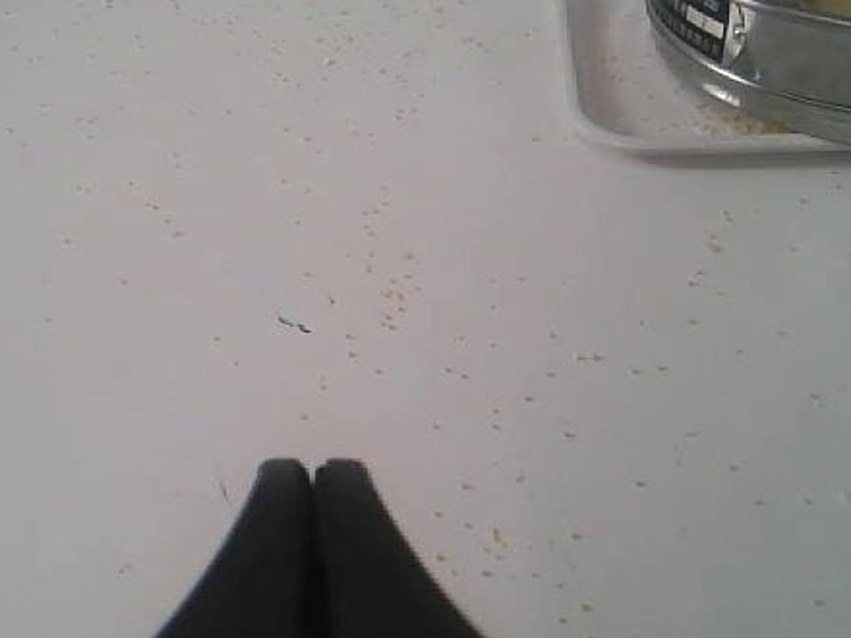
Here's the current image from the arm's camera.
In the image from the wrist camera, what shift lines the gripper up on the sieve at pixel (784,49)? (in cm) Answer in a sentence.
The offset is 17.2 centimeters right and 2.7 centimeters up.
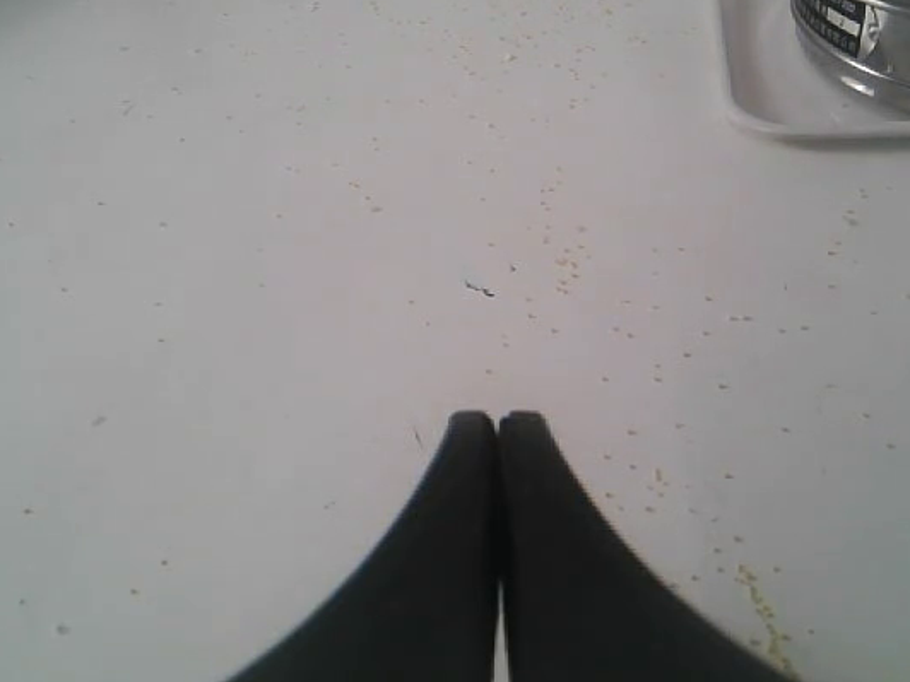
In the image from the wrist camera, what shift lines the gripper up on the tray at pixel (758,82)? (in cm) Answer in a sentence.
The offset is 13.2 centimeters right and 0.4 centimeters up.
